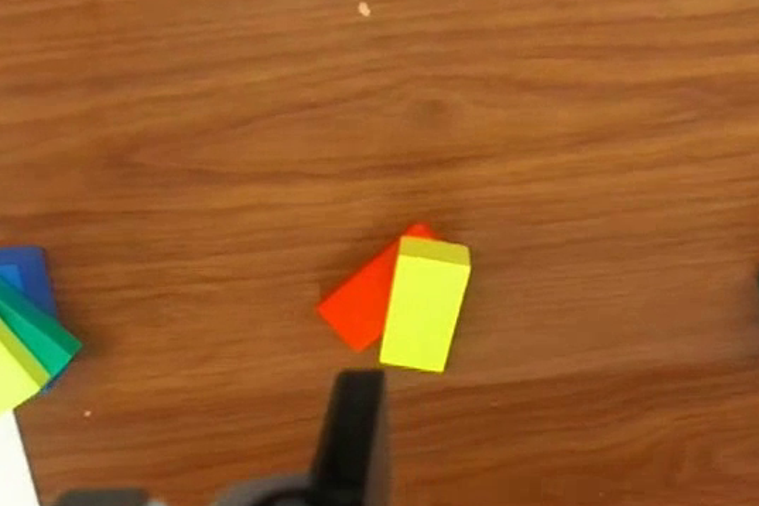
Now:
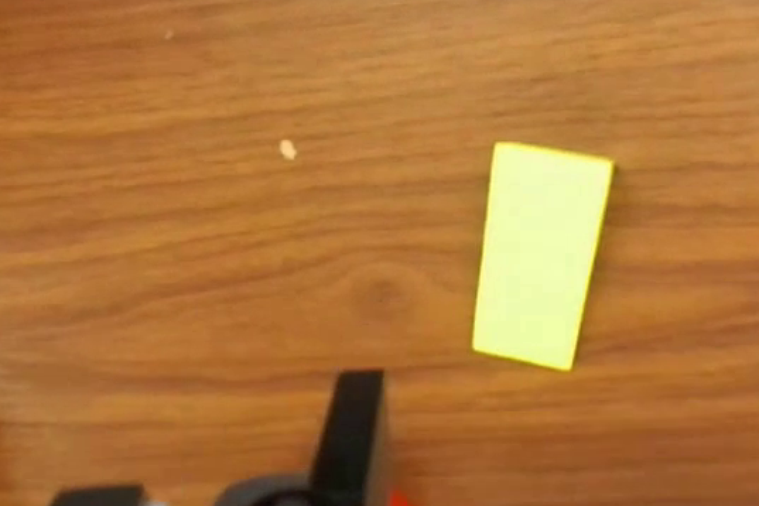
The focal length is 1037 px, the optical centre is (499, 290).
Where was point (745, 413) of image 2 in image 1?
[669, 178]
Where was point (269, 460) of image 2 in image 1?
[350, 227]
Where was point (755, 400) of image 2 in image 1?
[675, 170]
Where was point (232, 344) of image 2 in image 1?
[323, 148]
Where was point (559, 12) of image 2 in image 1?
out of view
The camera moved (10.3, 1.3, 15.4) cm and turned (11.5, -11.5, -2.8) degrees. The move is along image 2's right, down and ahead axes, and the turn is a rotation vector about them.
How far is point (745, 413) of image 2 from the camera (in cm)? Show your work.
In image 1: (669, 178)
Lens distortion: small
With the camera's turn undone = (669, 178) rotated by (-11.5, 11.5, 2.8) degrees = (894, 401)
Shift in x = 894 - 745 = 149 px
Pixels from centre = 894 - 499 = 395 px
Depth = (focal length * move right - pixels from centre * move ahead) / shift = (1037 * 10.3 - 395 * 15.4) / 149 = (10681.1 - 6083) / 149 = 4598.1 / 149 = 30.9 cm
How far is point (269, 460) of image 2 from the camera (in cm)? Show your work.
In image 1: (350, 227)
Lens distortion: small
With the camera's turn undone = (350, 227) rotated by (-11.5, 11.5, 2.8) degrees = (558, 434)
Shift in x = 558 - 269 = 289 px
Pixels from centre = 558 - 499 = 59 px
Depth = (focal length * move right - pixels from centre * move ahead) / shift = (1037 * 10.3 - 59 * 15.4) / 289 = (10681.1 - 908.6) / 289 = 9772.5 / 289 = 33.8 cm
